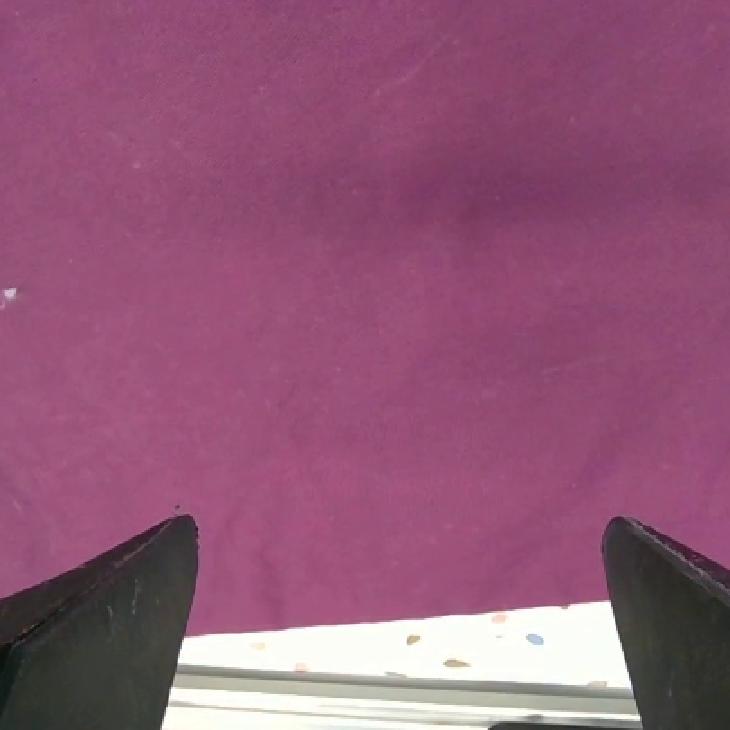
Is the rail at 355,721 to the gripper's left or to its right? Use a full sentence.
In this image, the rail at 355,721 sits on the gripper's left.
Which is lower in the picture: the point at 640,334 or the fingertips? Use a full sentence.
The fingertips are lower in the picture.
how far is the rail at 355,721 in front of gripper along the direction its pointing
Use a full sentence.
The forward distance from the fingertips along the gripper's pointing direction to the rail at 355,721 is 1.8 in.
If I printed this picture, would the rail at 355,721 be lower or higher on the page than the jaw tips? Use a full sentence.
In the picture, the rail at 355,721 appears lower than the jaw tips.
